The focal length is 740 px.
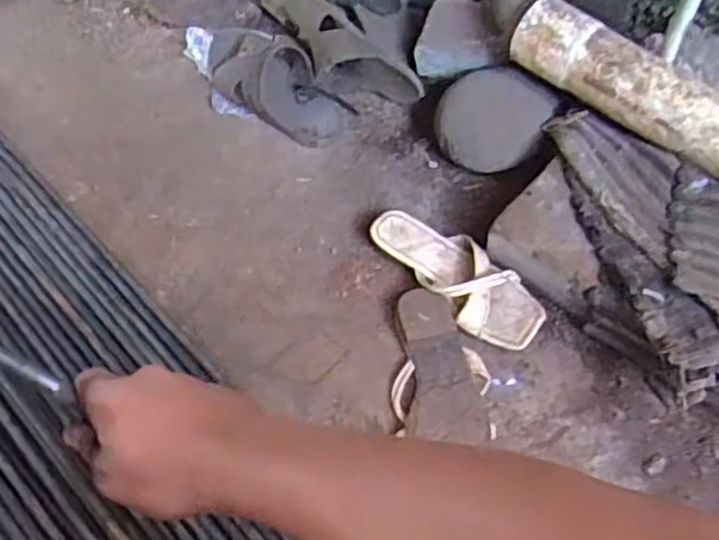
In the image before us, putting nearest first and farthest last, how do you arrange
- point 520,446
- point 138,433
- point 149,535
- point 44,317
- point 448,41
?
1. point 138,433
2. point 149,535
3. point 520,446
4. point 44,317
5. point 448,41

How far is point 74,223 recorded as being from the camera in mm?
998

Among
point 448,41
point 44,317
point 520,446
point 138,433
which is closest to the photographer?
point 138,433

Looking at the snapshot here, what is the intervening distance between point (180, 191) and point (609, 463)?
0.65 meters

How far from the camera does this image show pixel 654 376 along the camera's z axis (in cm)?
84.2

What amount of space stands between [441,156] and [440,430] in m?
0.42

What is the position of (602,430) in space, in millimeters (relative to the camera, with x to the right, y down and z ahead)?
(270, 179, 825)

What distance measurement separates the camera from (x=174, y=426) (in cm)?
36.7

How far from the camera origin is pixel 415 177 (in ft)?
3.43

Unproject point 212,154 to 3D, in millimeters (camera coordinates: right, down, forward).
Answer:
(-212, -167, 1070)

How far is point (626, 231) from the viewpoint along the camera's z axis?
33.96 inches

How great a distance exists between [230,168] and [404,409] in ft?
1.45

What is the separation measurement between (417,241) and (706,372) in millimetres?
367

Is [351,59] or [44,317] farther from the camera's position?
[351,59]

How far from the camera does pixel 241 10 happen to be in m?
1.22

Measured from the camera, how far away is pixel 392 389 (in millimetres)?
849

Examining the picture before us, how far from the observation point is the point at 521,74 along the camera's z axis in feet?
3.44

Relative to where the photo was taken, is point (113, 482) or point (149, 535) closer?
point (113, 482)

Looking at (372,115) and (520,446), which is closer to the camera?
(520,446)

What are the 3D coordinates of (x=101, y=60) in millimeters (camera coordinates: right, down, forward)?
(-412, -336, 1184)

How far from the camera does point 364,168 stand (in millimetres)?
1053

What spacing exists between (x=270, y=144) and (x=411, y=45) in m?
0.27

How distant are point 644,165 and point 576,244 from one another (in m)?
0.14
